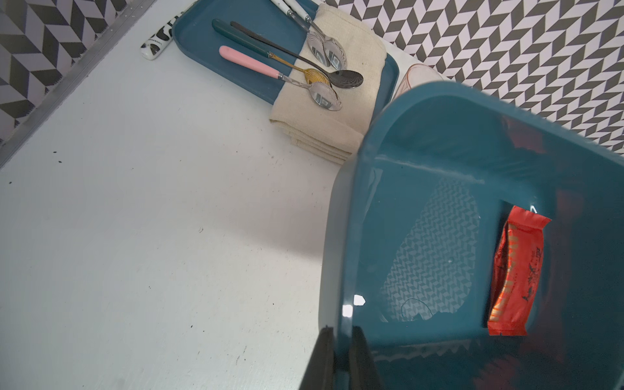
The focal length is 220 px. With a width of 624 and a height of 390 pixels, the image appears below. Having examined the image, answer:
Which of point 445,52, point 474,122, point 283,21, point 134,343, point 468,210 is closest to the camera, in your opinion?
point 474,122

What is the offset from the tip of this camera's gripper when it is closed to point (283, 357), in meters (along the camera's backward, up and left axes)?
(-0.155, -0.118, 0.044)

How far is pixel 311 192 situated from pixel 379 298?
0.600ft

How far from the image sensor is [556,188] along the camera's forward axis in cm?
19.3

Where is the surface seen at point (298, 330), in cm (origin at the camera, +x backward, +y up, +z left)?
(-26.3, -14.7, 2.8)

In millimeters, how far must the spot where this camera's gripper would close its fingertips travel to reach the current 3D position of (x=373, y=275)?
81

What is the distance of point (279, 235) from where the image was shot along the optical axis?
29.0 centimetres

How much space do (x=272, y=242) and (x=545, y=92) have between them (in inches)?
26.76

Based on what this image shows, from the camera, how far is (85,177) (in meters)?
0.248

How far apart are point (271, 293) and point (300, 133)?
0.206 m

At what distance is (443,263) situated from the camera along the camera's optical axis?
182mm

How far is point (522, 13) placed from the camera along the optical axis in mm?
394

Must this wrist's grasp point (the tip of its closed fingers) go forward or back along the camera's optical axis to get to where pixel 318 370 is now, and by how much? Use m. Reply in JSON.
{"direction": "back", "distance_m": 0.029}

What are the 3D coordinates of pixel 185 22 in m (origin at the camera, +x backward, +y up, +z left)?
(-0.326, 0.250, 0.203)

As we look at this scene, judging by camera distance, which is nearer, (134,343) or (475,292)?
(475,292)

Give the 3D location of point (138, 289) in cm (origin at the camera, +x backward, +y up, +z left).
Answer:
(-23.3, -8.9, 19.5)

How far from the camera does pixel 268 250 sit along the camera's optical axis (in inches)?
11.04

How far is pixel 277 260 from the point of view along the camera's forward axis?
280 mm

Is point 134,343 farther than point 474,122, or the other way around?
point 134,343

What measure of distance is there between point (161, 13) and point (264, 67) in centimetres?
17.5

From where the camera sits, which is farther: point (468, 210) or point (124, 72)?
point (124, 72)

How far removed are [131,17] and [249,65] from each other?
0.173m

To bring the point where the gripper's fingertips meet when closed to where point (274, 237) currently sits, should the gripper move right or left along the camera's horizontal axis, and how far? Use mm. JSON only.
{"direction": "left", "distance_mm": 61}

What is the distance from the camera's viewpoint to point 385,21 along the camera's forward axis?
447 millimetres

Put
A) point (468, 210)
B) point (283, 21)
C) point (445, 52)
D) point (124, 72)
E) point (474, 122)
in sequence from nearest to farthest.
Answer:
point (474, 122) < point (468, 210) < point (124, 72) < point (283, 21) < point (445, 52)

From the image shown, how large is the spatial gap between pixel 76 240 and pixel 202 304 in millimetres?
145

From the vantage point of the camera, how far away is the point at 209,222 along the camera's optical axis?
0.271m
